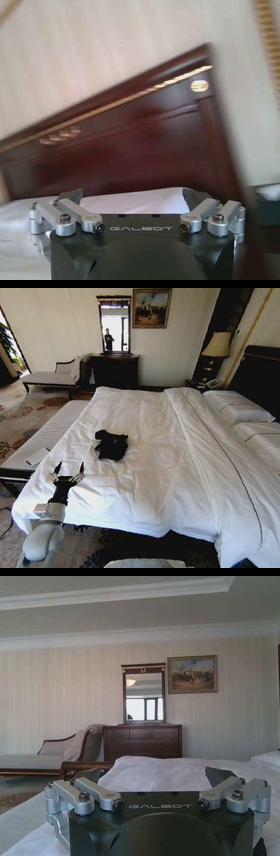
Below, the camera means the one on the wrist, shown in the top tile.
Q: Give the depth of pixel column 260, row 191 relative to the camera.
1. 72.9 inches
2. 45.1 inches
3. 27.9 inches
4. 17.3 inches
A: 3
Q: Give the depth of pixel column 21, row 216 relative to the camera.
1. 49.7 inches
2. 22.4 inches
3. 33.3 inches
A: 1
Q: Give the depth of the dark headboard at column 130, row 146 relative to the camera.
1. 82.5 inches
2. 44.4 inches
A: 2
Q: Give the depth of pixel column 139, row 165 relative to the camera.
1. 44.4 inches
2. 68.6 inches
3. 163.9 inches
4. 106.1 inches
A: 1
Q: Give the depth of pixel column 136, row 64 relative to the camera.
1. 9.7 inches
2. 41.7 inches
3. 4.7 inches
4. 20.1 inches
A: 2
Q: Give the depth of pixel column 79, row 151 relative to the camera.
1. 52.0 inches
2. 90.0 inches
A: 1
